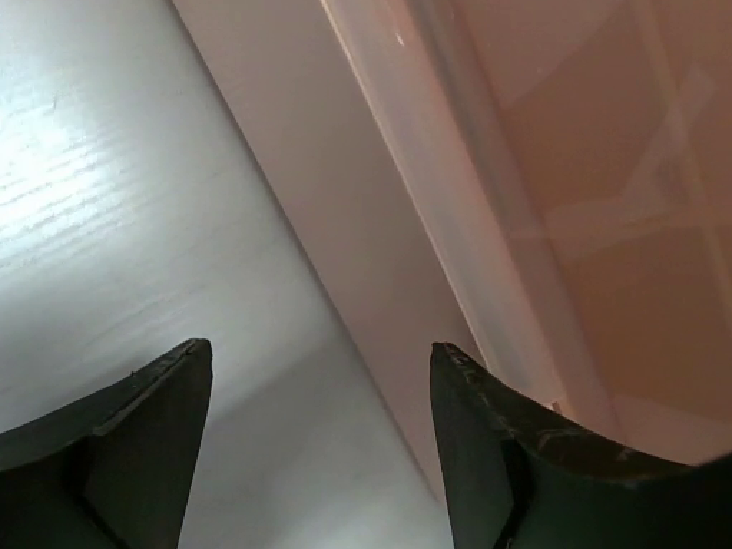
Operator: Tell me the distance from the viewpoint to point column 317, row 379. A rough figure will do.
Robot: 22 cm.
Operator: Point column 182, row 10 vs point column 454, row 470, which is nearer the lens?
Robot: point column 454, row 470
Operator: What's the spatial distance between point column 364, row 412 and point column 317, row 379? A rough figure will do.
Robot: Roughly 3 cm in a straight line.
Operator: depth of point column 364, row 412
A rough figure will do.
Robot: About 23 cm.
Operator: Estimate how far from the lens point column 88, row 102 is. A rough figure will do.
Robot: It's roughly 17 cm from the lens.
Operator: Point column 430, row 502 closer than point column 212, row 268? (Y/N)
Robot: N
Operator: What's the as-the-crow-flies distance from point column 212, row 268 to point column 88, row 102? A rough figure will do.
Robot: Around 6 cm, point to point.
